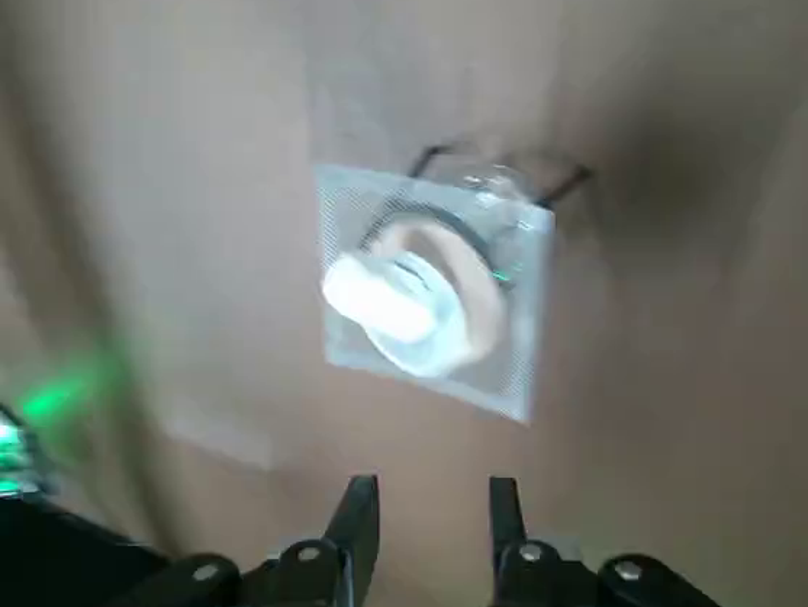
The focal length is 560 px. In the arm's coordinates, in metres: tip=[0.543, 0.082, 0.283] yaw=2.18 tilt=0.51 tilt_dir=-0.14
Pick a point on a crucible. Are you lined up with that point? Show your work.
Crucible: at (472, 296)
Spot straight below the gripper: (596, 211)
Error right in the image ≈ -0.041 m
Error up in the image ≈ -0.009 m
Image right, in the arm's axes = (cos(yaw), sin(yaw)) = (cos(2.18), sin(2.18)) = (-0.572, 0.820)
Image up, in the arm's axes = (-sin(yaw), cos(yaw)) = (-0.820, -0.572)
Move = error right · image right + error up · image up = -0.041 · (-0.572, 0.820) + (-0.009) · (-0.820, -0.572) = (0.031, -0.028) m
Goal = tip + move = (0.543, 0.082) + (0.031, -0.028) = (0.574, 0.054) m
Length of the move = √(0.031² + (-0.028)²) = 0.042 m
Lined up (within 0.02 m)? 0.042 ≥ 0.02, so no
